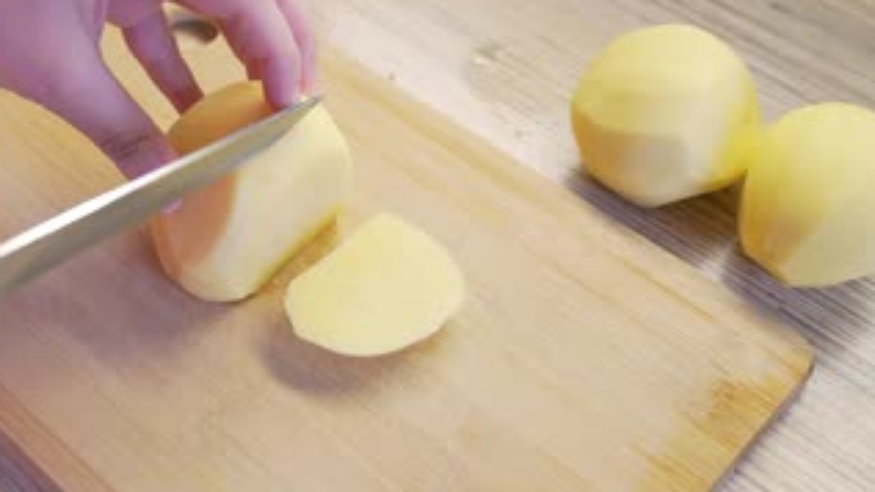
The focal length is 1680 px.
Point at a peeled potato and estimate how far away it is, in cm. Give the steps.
Pixel: (249, 197)
Edges: (186, 288), (316, 109)
Size in the image = √((316 - 186)² + (288 - 109)²) = 221 px
True size ≈ 7.9 cm
Depth = focal length · true size / size in the image = 1680 · 7.9 / 221 = 60.1 cm
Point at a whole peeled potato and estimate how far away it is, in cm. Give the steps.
Pixel: (666, 114)
Edges: (575, 136), (754, 89)
Size in the image = √((754 - 575)² + (136 - 89)²) = 185 px
True size ≈ 6.8 cm
Depth = focal length · true size / size in the image = 1680 · 6.8 / 185 = 61.8 cm
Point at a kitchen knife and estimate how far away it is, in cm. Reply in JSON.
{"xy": [106, 216], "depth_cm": 53.6}
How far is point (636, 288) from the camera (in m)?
0.611
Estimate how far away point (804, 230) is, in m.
0.592
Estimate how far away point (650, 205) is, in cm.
64.8
